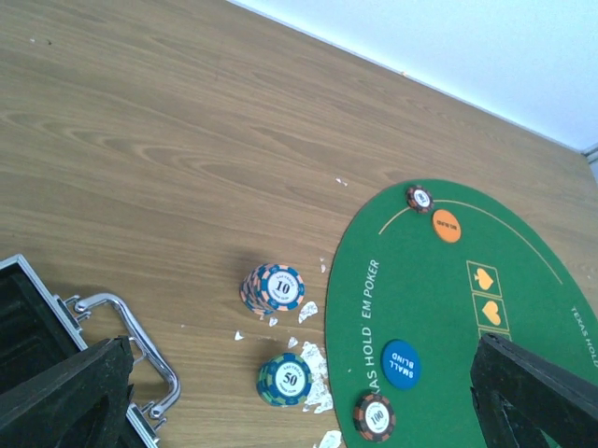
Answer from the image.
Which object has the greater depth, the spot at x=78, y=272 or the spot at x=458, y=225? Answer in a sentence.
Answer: Depth comparison of the spot at x=78, y=272 and the spot at x=458, y=225: the farther is the spot at x=458, y=225.
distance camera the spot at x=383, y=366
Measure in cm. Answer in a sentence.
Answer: The estimated depth of the spot at x=383, y=366 from the camera is 37.2 cm.
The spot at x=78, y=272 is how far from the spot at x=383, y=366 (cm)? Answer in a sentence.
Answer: The distance separating the spot at x=383, y=366 and the spot at x=78, y=272 is roughly 29.6 cm.
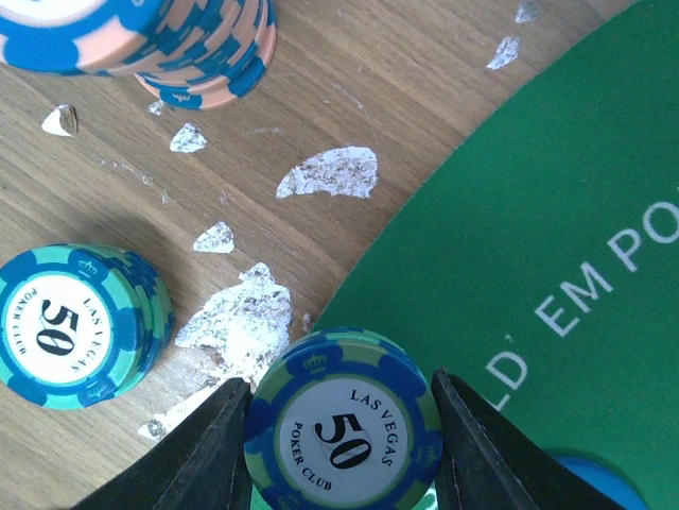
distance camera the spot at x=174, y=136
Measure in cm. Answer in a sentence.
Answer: The estimated depth of the spot at x=174, y=136 from the camera is 10.9 cm.
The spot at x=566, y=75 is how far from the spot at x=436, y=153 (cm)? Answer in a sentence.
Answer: The distance separating the spot at x=436, y=153 and the spot at x=566, y=75 is roughly 3.6 cm.
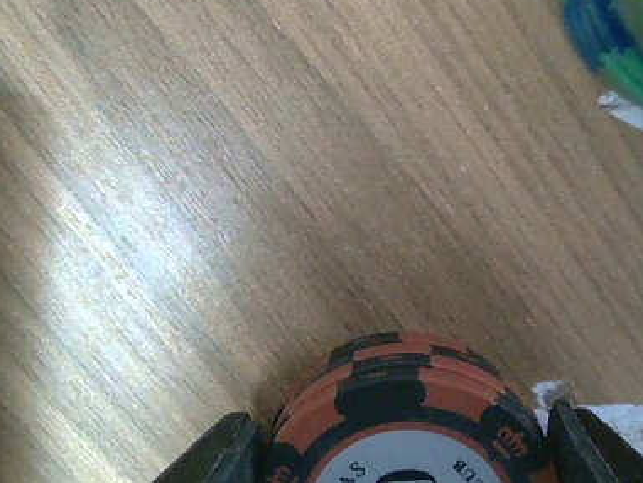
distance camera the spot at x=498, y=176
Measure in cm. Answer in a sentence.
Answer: The estimated depth of the spot at x=498, y=176 from the camera is 9.1 cm.
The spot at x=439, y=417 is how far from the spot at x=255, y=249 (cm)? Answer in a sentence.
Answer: The distance separating the spot at x=255, y=249 and the spot at x=439, y=417 is roughly 3.5 cm.
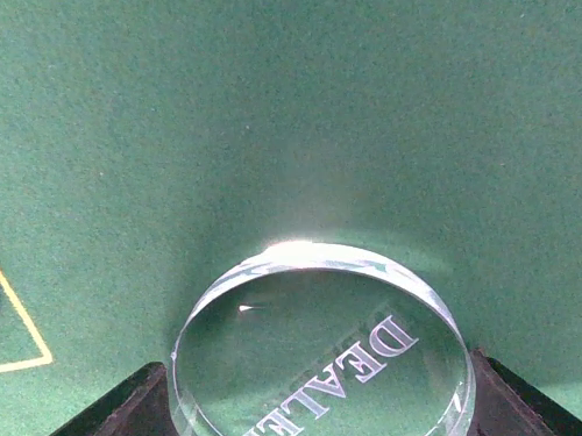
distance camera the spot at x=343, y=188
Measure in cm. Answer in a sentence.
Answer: The estimated depth of the spot at x=343, y=188 from the camera is 7.8 cm.
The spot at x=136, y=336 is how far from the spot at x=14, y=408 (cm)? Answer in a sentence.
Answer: The distance separating the spot at x=14, y=408 and the spot at x=136, y=336 is roughly 4.0 cm.
